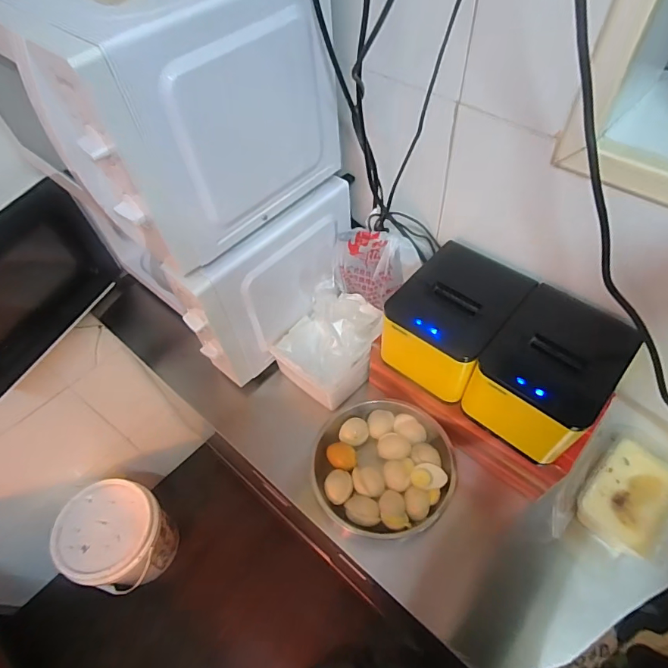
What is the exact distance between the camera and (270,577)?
1425 mm

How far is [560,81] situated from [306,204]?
34.8cm

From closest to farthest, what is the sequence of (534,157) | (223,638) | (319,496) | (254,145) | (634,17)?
(634,17) → (534,157) → (254,145) → (319,496) → (223,638)

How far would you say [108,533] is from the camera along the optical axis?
117.2cm

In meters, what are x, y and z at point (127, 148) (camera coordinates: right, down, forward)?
(-0.193, -0.173, 0.421)

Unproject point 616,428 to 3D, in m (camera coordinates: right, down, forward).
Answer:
(0.419, 0.140, 0.608)

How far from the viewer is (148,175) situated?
0.449 meters

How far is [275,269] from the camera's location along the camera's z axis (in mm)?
652

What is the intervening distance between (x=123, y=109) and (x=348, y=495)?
526 mm

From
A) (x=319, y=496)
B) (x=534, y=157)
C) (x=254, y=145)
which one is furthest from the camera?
(x=319, y=496)

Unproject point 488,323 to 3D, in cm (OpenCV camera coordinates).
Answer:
(19.2, -1.2, 52.3)

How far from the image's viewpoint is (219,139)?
1.598 ft

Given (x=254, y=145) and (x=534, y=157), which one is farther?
(x=254, y=145)

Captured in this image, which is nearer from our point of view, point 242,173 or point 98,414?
point 242,173

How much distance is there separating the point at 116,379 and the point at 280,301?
0.698m

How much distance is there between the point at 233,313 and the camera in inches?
24.72

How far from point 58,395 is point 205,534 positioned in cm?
70.7

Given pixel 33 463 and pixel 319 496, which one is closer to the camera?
pixel 319 496

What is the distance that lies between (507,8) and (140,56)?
33.3 cm

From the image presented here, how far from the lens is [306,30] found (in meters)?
0.497

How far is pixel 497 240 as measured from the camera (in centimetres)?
58.7

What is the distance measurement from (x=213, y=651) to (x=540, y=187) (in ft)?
4.941

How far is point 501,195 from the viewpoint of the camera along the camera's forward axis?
545mm
